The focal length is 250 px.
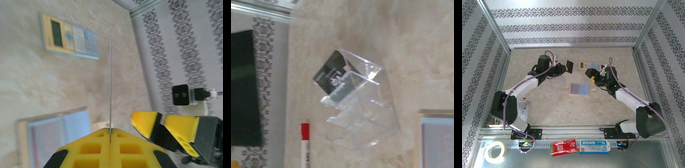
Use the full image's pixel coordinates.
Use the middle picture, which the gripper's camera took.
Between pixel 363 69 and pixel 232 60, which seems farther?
pixel 363 69

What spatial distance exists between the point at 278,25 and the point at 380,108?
0.625 meters

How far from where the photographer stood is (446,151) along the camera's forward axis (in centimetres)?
23.8

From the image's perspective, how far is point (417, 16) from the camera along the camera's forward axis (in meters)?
0.300

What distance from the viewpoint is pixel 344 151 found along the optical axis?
430mm

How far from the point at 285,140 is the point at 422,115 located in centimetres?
53.3

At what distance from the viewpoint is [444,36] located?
0.857ft

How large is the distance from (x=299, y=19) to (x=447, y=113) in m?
0.570

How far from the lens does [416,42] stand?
29.9cm

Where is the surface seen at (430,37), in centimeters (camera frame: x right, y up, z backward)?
(10.1, 5.3, -27.9)

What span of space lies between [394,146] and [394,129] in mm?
22

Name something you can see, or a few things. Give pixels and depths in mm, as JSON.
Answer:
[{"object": "wall", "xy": [277, 72], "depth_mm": 830}, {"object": "red marker", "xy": [305, 156], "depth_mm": 560}]

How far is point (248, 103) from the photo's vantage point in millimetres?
189

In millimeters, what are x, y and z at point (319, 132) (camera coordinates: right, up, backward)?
(-48, -101, -529)

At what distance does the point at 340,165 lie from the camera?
0.437m

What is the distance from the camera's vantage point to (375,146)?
353 millimetres

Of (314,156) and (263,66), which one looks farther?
(263,66)

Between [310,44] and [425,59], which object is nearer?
[425,59]
